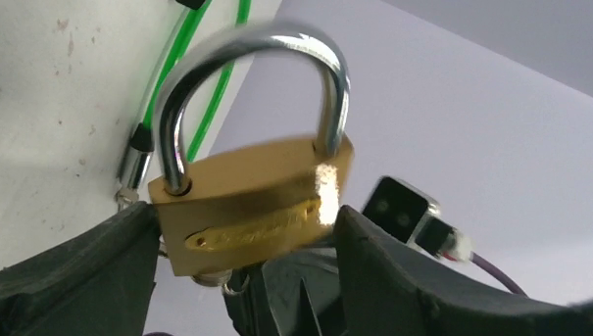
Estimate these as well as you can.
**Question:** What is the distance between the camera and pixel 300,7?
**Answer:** The camera is 90.9 centimeters from pixel 300,7.

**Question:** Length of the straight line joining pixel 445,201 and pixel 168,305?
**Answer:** About 59.8 centimeters.

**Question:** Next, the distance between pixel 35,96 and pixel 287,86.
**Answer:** 71.1 centimeters or so.

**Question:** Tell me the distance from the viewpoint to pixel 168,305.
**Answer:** Somewhere near 80.4 centimeters.

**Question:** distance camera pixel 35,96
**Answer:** Estimated at 19.6 centimeters.

